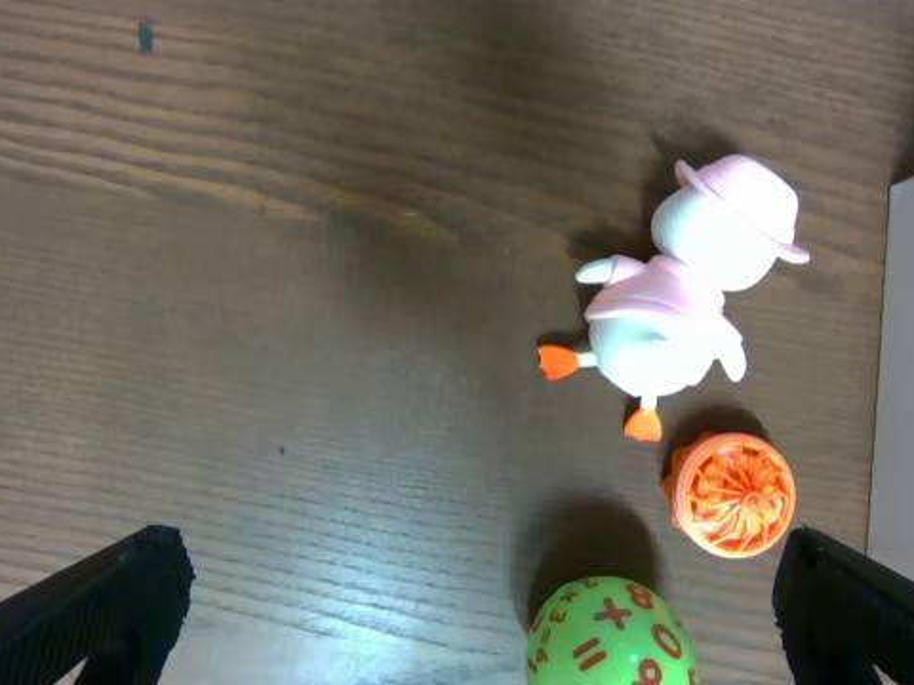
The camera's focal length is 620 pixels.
Query: To reach the green ball, which vertical direction in the picture must the small orange wheel travel?
Result: Down
Query: Is the duck hovering to the left of the claw? True or false?
Result: False
Query: Hey, the place where the duck at pixel <663, 333> is: how would the green ball at pixel <608, 636> have to move to get there, in the camera's left/right, up/down and forward/back? Roughly is fine.
Result: 1 inch right, 4 inches up, 1 inch forward
Query: For the small orange wheel to end up horizontally centred in the image, which way sideways does it need to move?
Result: Left
